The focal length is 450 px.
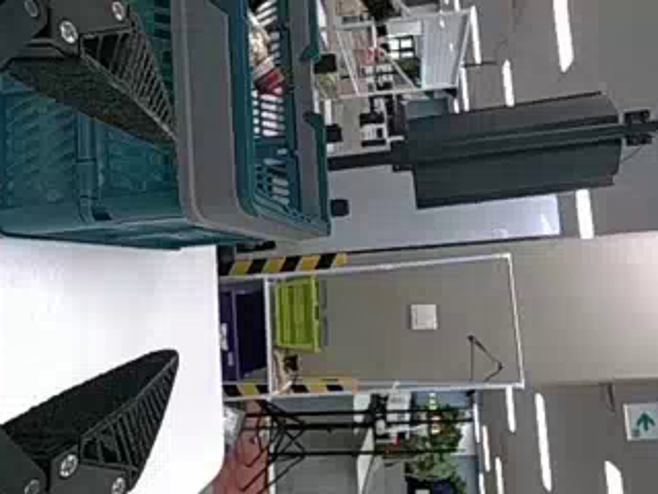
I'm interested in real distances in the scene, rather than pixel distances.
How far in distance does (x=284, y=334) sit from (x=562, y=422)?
3.20 meters

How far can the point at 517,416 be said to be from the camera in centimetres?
433.7

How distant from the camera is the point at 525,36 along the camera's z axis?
508.6cm

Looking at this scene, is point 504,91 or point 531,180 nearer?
point 531,180

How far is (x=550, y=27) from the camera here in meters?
4.40

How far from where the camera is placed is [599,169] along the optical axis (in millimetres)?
1519

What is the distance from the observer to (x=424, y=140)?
1551 millimetres

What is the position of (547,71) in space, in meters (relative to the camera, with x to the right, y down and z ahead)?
(2.248, -1.807, 4.445)

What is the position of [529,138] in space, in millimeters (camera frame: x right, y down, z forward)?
(674, -363, 1464)

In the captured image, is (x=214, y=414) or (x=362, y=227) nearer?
(x=214, y=414)

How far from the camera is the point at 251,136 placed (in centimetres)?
34.2

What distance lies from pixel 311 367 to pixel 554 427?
2.96m

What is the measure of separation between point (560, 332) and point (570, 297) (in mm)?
175

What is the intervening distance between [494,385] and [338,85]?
65.64 inches

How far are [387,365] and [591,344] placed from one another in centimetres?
97.7

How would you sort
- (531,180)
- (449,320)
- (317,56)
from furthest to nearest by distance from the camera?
1. (449,320)
2. (531,180)
3. (317,56)

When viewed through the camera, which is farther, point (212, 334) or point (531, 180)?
point (531, 180)

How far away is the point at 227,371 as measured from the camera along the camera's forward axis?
73.54 inches

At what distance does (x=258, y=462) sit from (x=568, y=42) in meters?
4.36

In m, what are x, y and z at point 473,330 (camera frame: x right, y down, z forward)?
(0.717, 0.411, 2.174)

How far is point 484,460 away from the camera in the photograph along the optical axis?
487.9 cm

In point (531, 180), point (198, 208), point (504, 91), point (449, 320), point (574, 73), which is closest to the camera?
point (198, 208)

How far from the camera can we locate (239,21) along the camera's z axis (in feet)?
1.12
